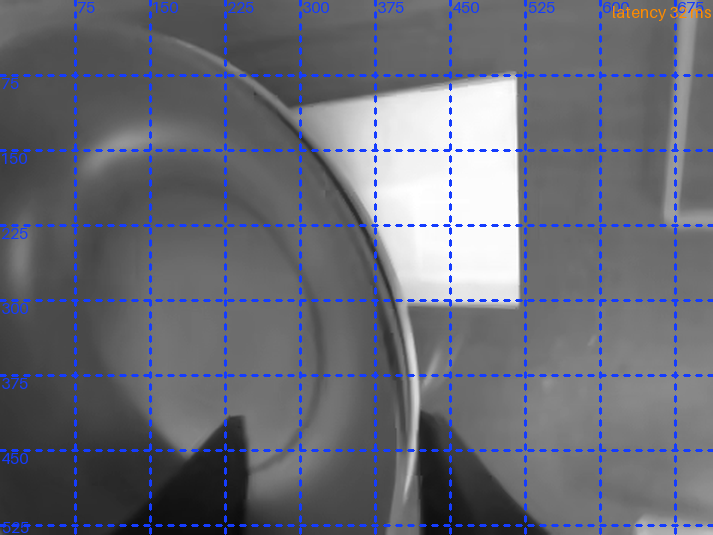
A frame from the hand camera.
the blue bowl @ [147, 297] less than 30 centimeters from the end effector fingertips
Yep
